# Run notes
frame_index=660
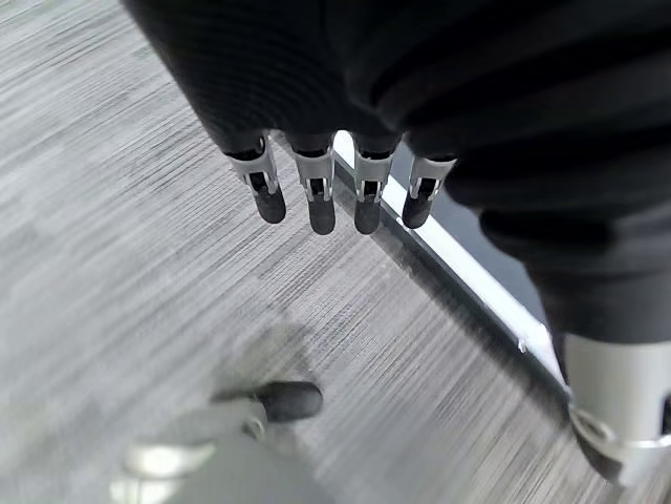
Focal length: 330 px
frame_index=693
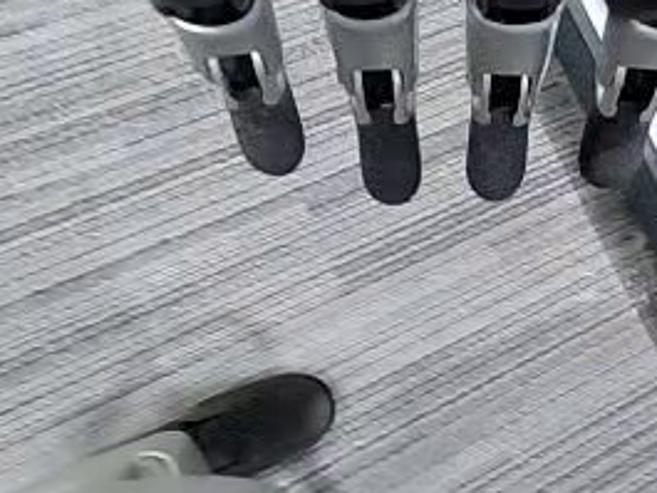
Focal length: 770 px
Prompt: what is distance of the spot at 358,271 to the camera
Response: about 56.1 cm

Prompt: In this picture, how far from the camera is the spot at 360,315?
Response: about 55.5 cm

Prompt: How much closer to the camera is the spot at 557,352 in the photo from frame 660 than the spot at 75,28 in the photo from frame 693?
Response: 49.8 cm

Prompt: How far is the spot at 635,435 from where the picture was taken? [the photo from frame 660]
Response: about 7.4 cm

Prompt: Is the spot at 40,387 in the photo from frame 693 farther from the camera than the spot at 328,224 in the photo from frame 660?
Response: yes

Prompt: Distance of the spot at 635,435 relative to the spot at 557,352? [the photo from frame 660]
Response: about 2.3 cm

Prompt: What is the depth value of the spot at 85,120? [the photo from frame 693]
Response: about 56.8 cm

